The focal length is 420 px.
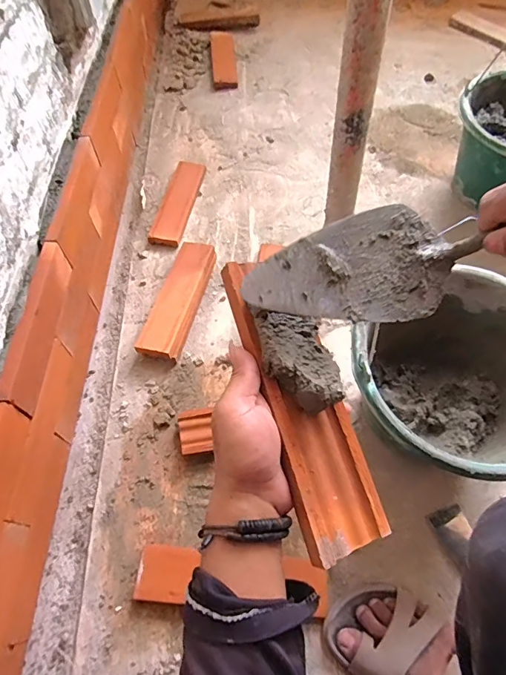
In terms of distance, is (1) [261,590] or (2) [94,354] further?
(2) [94,354]

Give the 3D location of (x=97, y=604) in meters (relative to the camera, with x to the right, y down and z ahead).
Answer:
(-0.189, 0.325, 0.511)

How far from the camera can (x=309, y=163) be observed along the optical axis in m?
0.91

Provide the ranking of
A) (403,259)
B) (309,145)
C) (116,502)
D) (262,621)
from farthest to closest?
1. (309,145)
2. (116,502)
3. (403,259)
4. (262,621)

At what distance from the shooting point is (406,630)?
0.47 meters

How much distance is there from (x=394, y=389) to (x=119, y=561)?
0.43 meters

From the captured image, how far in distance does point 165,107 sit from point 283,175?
1.228 ft

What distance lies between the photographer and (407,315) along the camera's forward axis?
310 mm

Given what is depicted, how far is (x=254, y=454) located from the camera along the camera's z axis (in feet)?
0.88

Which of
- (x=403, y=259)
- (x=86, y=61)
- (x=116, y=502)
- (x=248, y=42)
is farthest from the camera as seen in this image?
(x=248, y=42)

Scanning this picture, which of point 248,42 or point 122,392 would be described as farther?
point 248,42

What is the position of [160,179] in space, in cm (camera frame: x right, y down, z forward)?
(-19.5, -33.5, 88.6)

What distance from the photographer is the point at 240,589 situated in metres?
0.26

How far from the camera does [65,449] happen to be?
597 mm

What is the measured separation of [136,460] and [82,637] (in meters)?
0.21

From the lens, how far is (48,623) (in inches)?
20.04

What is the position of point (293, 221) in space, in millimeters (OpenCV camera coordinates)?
(80, -230, 831)

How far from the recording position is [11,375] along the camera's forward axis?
47.0 cm

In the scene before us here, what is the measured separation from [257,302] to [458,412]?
0.41 m

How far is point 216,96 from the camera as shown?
3.405 feet

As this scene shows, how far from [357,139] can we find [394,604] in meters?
0.55

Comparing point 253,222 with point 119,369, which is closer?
point 119,369

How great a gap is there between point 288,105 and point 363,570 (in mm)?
989
